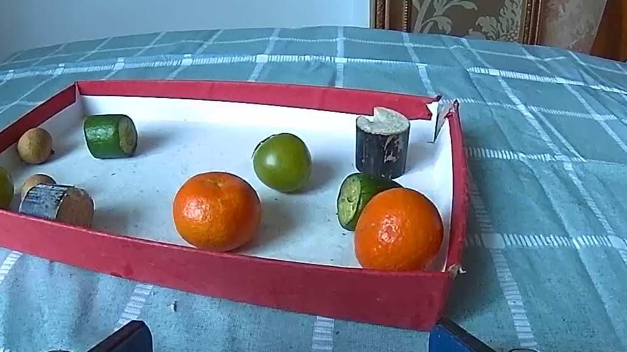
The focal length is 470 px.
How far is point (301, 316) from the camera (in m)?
0.20
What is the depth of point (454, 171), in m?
0.26
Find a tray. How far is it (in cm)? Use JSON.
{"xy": [193, 127], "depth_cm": 36.0}
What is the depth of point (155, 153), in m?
0.33
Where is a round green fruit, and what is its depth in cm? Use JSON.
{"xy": [283, 163], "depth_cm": 26.9}
